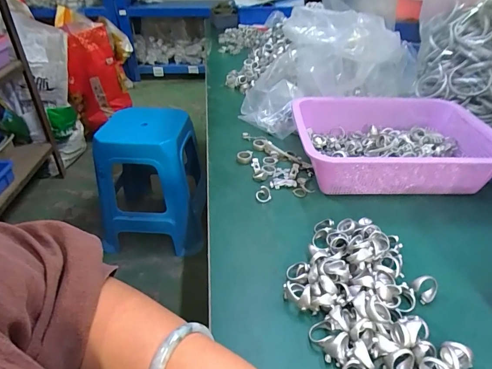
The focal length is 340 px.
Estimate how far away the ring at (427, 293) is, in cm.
36.7
